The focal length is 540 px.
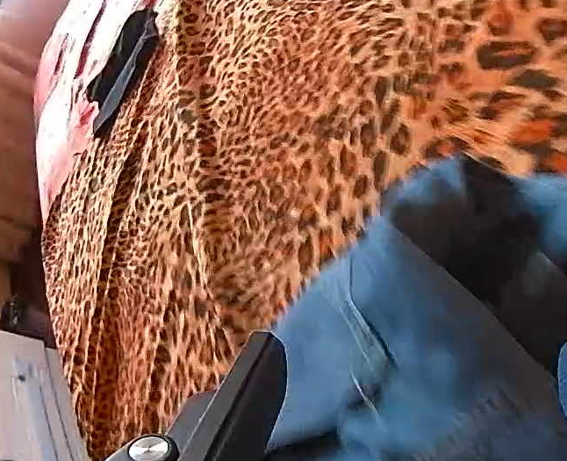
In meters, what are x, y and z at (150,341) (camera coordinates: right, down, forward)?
(-0.113, 0.091, 0.440)

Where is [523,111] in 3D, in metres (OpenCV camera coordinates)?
(0.119, -0.059, 0.247)

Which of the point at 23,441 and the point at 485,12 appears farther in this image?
the point at 23,441

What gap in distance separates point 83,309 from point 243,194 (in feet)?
0.947

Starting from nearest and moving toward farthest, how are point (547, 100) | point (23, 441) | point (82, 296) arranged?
point (547, 100) → point (82, 296) → point (23, 441)

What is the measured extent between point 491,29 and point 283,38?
20.1 cm

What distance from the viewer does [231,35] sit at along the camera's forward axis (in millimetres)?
504

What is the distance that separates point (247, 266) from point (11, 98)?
2788 mm

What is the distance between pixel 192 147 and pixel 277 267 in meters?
0.178

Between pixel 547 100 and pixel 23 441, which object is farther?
pixel 23 441

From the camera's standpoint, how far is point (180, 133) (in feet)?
1.650

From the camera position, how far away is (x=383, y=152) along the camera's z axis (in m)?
0.307

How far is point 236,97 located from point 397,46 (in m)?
0.166

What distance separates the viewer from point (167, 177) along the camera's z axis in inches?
19.54

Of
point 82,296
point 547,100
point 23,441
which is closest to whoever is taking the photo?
point 547,100

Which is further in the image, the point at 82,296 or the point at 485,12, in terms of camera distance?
the point at 82,296

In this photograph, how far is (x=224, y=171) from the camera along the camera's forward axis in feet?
1.411

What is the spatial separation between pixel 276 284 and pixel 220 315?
0.052 metres

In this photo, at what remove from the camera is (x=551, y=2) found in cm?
25.2

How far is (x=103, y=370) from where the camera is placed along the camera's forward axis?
502 millimetres

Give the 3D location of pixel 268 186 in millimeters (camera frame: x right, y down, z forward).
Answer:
(-11, -31, 383)

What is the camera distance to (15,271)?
3.170 meters

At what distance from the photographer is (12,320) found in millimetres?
2587
